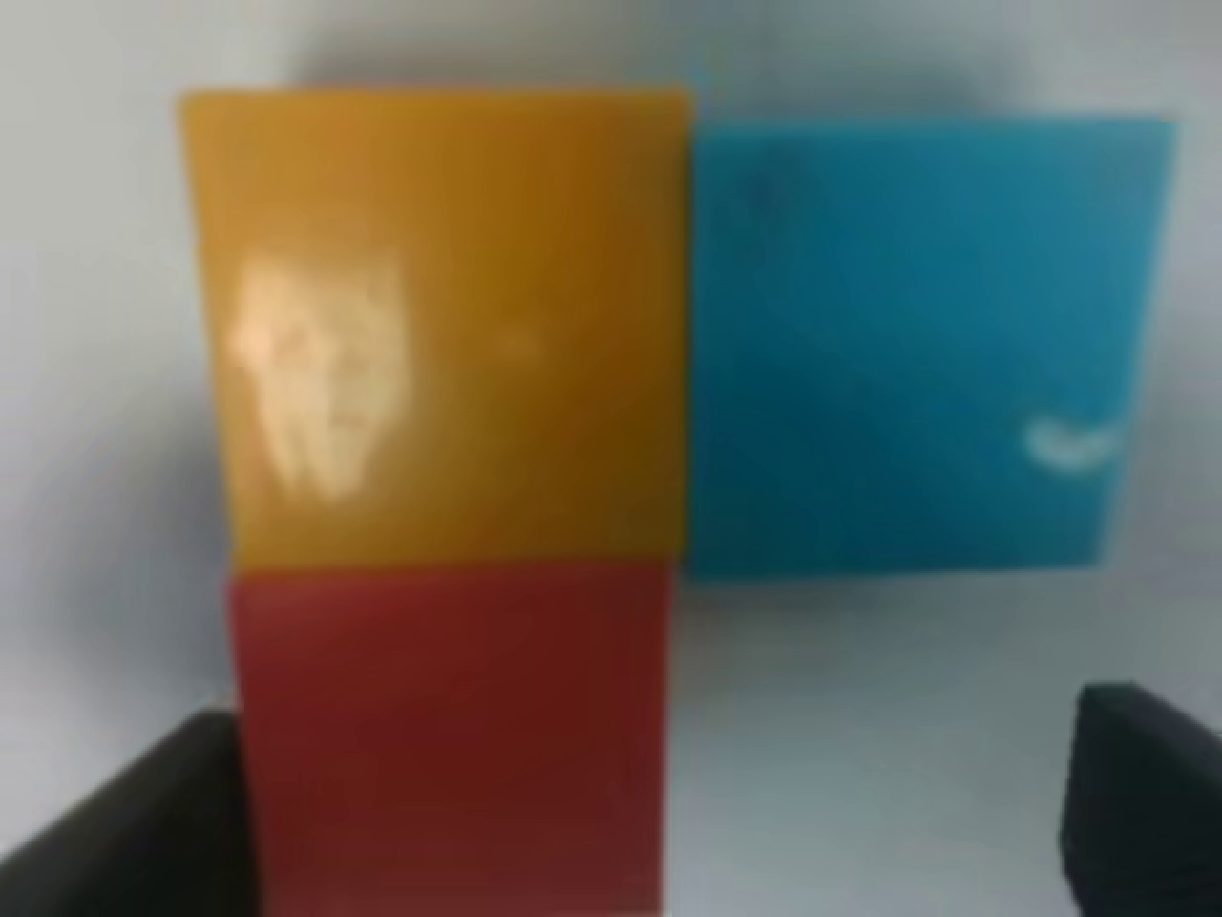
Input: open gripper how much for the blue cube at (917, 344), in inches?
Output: 1.6 in
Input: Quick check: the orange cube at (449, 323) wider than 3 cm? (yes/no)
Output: Yes
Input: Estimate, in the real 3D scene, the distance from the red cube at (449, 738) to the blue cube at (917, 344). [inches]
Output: ~2.2 in
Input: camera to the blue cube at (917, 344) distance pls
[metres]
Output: It's about 0.103 m away.
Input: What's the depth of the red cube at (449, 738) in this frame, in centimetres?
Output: The depth is 10.9 cm.
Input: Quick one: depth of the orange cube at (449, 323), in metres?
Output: 0.099 m or so.
